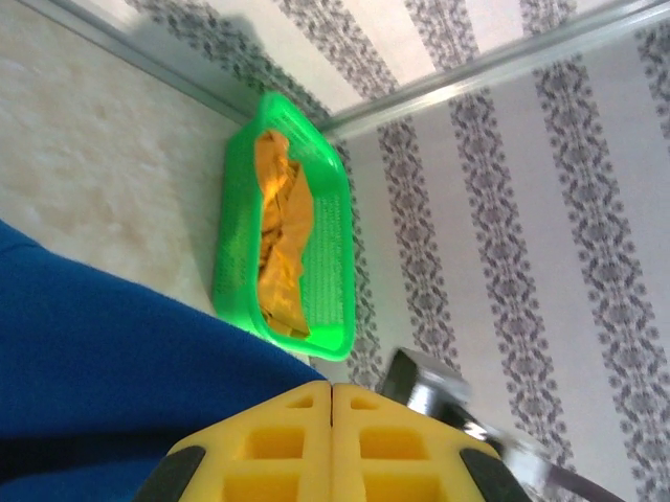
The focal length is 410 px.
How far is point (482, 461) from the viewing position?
6.1 cm

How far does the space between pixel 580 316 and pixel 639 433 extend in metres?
0.16

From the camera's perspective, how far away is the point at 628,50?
585 millimetres

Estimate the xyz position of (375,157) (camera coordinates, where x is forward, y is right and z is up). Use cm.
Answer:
(76.8, 8.8, 18.1)

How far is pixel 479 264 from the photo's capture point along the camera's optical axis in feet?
2.17

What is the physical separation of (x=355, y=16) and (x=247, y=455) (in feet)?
1.94

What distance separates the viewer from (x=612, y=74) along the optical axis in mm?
592

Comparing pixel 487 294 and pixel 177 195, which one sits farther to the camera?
pixel 487 294

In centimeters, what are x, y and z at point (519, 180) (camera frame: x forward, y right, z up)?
(64.2, 30.1, 11.6)

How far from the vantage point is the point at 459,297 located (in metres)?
0.67

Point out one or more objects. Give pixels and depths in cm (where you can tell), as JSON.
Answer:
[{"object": "green basket", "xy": [336, 251], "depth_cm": 71.9}, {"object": "inside-out t-shirt", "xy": [95, 356]}]

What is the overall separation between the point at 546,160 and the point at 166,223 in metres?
0.56

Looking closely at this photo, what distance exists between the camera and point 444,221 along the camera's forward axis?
695 millimetres

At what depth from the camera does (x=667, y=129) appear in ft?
1.82

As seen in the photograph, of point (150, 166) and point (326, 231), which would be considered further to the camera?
point (326, 231)

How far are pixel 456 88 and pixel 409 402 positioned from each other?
2.137 ft

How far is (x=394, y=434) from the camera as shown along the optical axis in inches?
2.83
